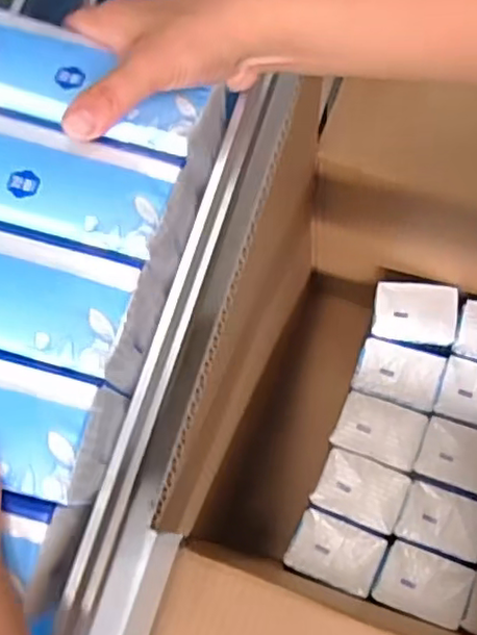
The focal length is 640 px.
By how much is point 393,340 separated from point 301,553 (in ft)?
0.78

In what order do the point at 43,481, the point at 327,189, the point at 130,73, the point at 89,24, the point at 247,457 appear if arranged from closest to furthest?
the point at 43,481 < the point at 130,73 < the point at 89,24 < the point at 327,189 < the point at 247,457

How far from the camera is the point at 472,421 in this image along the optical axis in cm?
62.2

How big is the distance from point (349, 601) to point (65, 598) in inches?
13.36

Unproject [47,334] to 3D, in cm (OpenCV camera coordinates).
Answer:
(-8.7, 1.1, 31.8)

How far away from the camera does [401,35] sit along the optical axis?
13.65 inches

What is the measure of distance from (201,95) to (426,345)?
0.39m

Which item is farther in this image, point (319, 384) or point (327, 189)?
point (319, 384)

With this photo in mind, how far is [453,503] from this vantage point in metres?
0.59

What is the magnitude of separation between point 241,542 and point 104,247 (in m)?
0.49

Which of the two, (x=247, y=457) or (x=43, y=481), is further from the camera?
(x=247, y=457)

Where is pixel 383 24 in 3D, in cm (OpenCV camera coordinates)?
(7.7, -14.5, 34.6)

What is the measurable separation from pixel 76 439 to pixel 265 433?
497mm

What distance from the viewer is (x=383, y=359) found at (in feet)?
2.15

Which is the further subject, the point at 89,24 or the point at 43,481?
the point at 89,24

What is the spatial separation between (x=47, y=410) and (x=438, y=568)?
0.43 meters

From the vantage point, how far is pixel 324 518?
1.972 ft

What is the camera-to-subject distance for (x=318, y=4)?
1.142 feet

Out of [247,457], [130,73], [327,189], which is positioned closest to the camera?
[130,73]

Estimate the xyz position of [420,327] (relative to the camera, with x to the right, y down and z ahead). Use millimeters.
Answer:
(195, 14, 664)

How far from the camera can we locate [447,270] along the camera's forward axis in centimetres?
65.4

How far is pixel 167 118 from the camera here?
0.36 m

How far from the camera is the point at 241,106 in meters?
0.41
